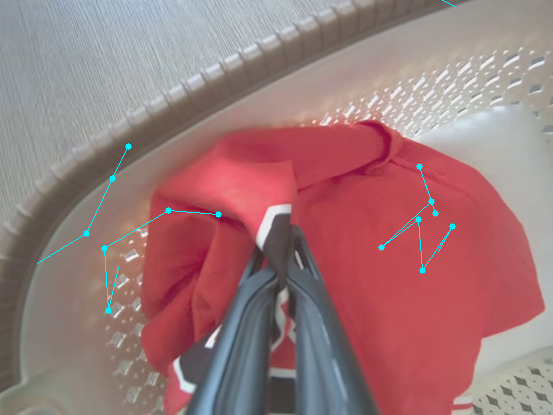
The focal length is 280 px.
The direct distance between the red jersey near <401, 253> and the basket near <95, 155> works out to 149mm.
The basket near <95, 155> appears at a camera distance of 91mm.
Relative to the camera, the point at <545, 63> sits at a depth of 122mm.
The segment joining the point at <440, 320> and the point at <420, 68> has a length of 131mm.
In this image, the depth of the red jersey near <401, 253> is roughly 155mm.
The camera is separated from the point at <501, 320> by 162mm.
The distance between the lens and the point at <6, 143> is 276mm.
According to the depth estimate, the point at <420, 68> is 121mm from the camera.
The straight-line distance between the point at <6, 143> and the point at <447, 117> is 389mm.
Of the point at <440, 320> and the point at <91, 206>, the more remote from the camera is the point at <440, 320>.
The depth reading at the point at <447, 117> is 165mm.
